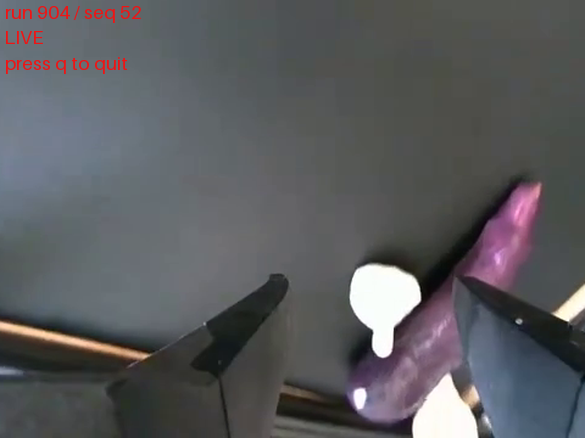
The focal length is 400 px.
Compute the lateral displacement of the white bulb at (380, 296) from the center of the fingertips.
0.012 meters to the right
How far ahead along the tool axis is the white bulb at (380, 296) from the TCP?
0.086 meters
